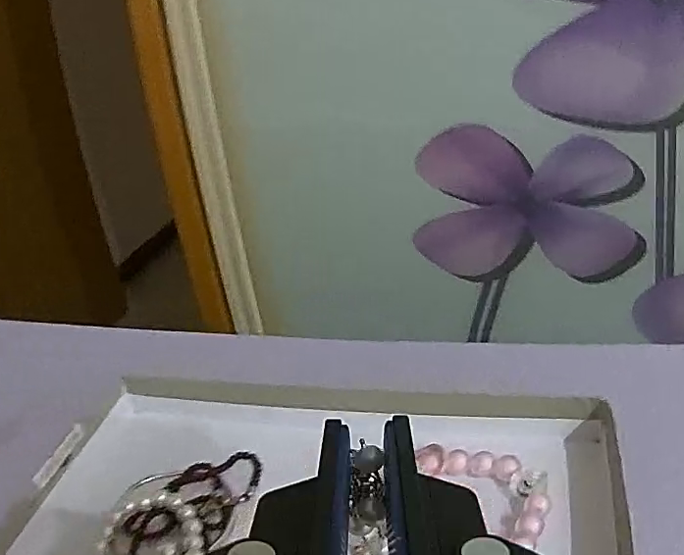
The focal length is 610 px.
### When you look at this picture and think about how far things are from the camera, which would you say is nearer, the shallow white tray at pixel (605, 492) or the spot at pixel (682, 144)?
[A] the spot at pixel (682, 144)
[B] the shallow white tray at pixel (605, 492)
B

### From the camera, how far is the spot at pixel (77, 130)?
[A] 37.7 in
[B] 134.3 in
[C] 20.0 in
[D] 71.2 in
D

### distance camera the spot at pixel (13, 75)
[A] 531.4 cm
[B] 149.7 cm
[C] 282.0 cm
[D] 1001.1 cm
B

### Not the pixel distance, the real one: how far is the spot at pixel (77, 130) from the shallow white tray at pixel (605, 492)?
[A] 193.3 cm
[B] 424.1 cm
A

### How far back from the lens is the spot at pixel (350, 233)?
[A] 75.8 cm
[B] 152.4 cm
A

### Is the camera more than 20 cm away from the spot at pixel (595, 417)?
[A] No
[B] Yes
B

